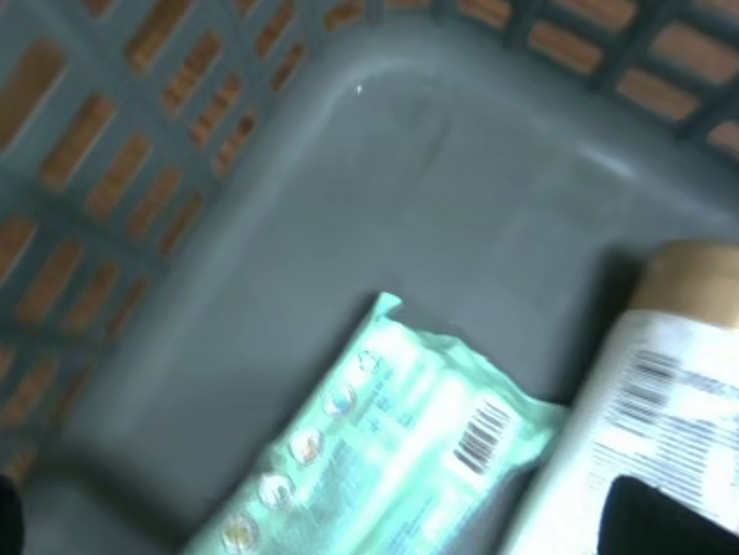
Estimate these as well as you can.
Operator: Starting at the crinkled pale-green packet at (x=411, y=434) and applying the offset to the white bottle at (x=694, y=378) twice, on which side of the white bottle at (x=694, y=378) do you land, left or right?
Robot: right
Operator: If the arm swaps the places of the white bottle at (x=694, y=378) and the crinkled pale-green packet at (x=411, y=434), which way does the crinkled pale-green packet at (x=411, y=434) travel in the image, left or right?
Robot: right
